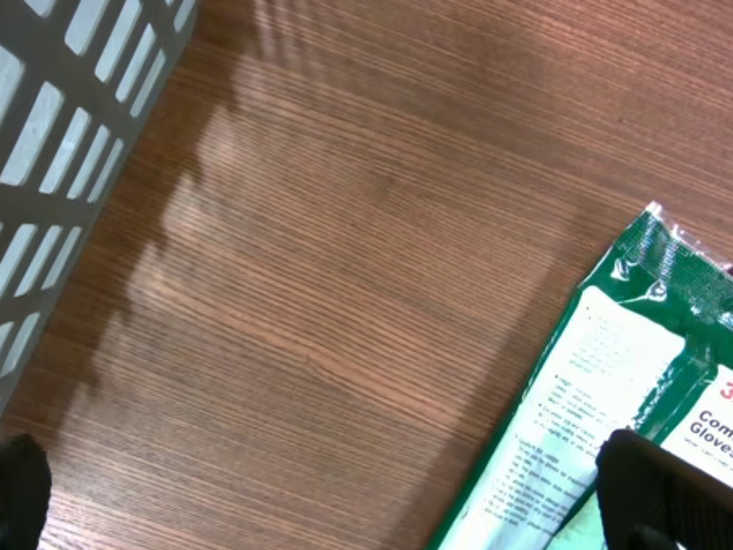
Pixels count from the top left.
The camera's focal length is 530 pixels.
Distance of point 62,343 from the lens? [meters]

0.238 meters

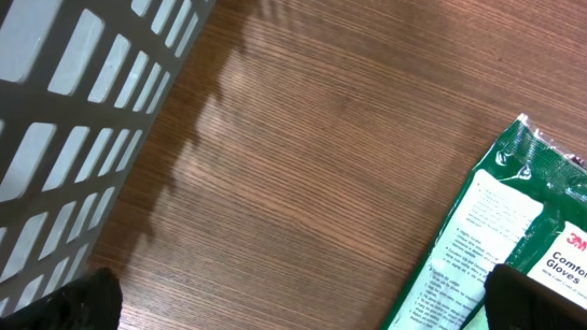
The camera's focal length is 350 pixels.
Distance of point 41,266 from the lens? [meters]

0.178 meters

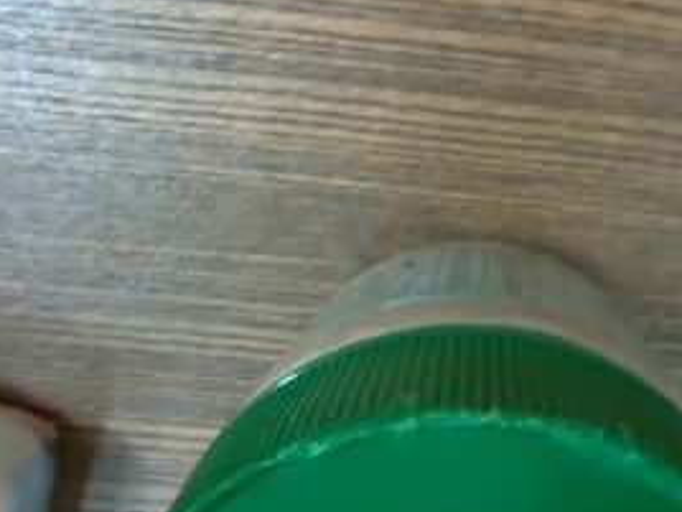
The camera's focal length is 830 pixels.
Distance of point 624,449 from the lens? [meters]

0.065 meters

